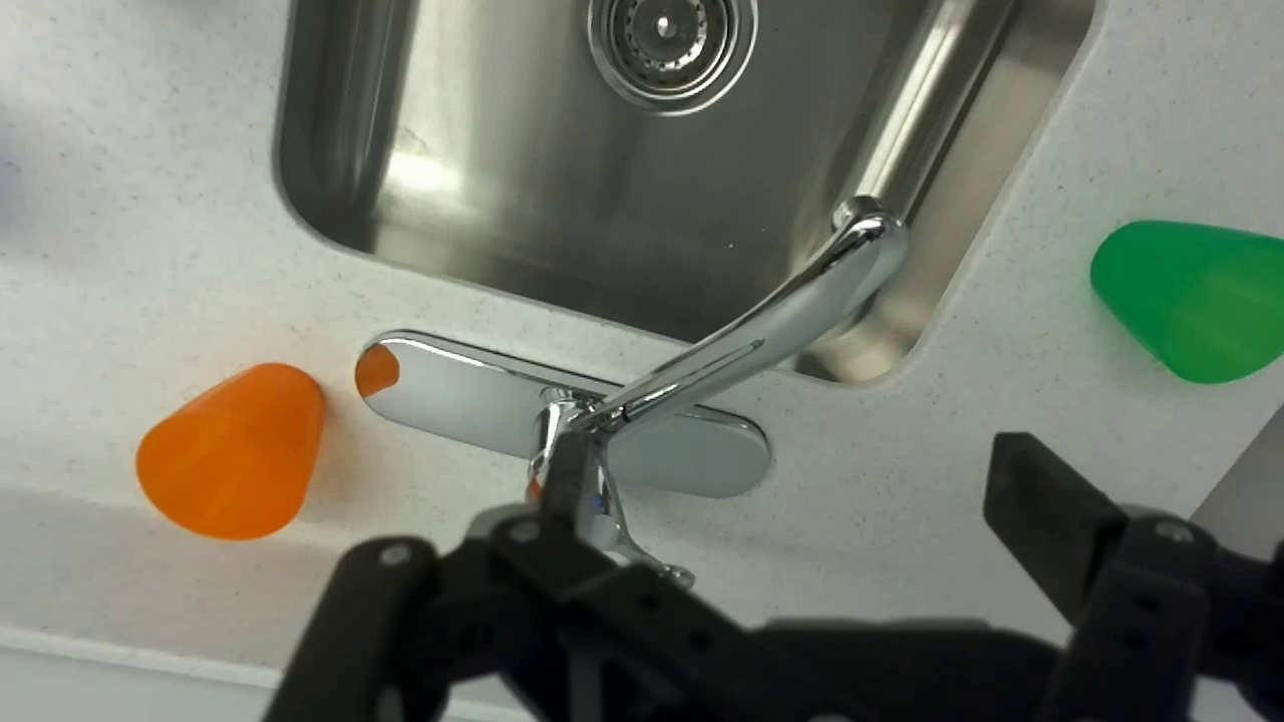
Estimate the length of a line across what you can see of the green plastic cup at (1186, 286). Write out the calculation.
Real size: about 8.2 cm
Edge pixels: (1186, 223), (1186, 380)
Size in pixels = 380 - 223 = 157 px
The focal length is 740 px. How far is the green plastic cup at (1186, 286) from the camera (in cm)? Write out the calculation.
Distance from the camera = focal length * real size / size in pixels = 740 * 8.2 / 157 = 38.6 cm
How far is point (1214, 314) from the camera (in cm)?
35.1
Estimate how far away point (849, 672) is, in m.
0.087
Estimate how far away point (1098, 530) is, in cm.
12.4
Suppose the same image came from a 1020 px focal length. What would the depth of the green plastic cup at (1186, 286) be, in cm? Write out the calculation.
Distance from the camera = focal length * real size / size in pixels = 1020 * 8.2 / 157 = 53.3 cm
